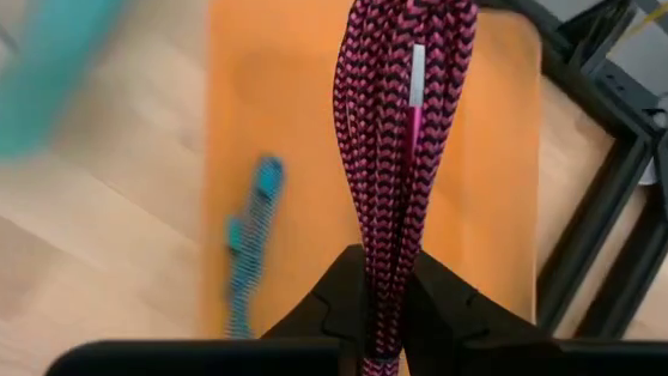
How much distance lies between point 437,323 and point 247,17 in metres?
0.242

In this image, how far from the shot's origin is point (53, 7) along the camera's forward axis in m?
0.229

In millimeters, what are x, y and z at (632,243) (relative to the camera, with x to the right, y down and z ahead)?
(237, 44, 301)

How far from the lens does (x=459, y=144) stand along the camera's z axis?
281 millimetres

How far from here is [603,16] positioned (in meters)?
0.272

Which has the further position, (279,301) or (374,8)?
(279,301)

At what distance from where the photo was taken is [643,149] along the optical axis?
295 mm

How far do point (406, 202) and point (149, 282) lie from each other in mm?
212

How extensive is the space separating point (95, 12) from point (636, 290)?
1.402ft

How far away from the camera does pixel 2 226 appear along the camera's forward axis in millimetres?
222

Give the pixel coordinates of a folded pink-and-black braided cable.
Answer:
(401,117)

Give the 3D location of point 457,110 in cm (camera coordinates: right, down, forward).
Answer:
(9.0, -5.6, 28.1)

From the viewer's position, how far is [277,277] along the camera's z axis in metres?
0.253

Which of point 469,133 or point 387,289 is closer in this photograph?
point 387,289

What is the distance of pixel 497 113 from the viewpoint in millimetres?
288

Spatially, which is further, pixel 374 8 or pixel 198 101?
pixel 198 101

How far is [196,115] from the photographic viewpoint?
24.6 cm

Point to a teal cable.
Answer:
(248,244)

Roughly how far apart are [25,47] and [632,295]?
1.473 feet
